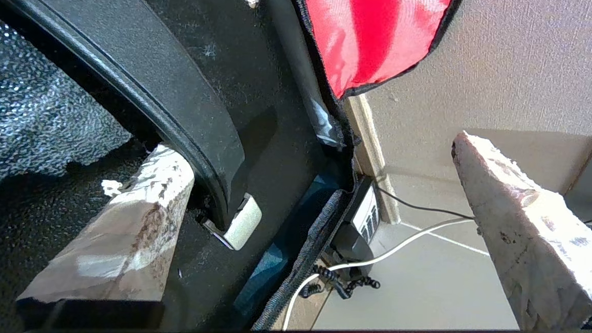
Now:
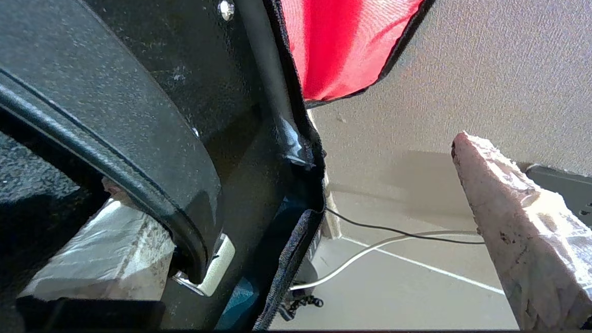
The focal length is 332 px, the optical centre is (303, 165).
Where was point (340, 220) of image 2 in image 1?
[398, 204]
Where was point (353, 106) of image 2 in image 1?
[404, 84]
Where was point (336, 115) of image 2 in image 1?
[389, 95]
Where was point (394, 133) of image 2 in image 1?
[446, 110]
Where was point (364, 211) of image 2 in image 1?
[421, 194]
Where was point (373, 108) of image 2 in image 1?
[424, 85]
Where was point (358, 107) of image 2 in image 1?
[409, 85]
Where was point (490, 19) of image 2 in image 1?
out of view
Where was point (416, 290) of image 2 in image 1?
[477, 279]
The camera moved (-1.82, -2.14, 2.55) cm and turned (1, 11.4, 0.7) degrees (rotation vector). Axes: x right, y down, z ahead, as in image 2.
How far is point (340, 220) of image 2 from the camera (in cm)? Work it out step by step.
Same point in image 1: (398, 204)
Lens distortion: small
With the camera's turn undone = (398, 204) rotated by (-1, -11.4, -0.7) degrees = (330, 208)
Parallax in y = 208 - 220 = -12 px
Pixels from centre = 208 - 165 = 43 px
Depth = (focal length · move down - pixels from centre · move ahead) / parallax = (332 · (-2.14) - 43 · 2.55) / (-12) = (-710.48 - 109.65) / (-12) = -820.13 / (-12) = 68.3 cm
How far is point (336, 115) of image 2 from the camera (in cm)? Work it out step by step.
Same point in image 1: (389, 95)
Lens distortion: small
With the camera's turn undone = (389, 95) rotated by (-1, -11.4, -0.7) degrees = (320, 102)
Parallax in x = 320 - 336 = -16 px
Pixels from centre = 320 - 303 = 17 px
Depth = (focal length · move right - pixels from centre · move ahead) / parallax = (332 · (-1.82) - 17 · 2.55) / (-16) = (-604.24 - 43.35) / (-16) = -647.59 / (-16) = 40.5 cm
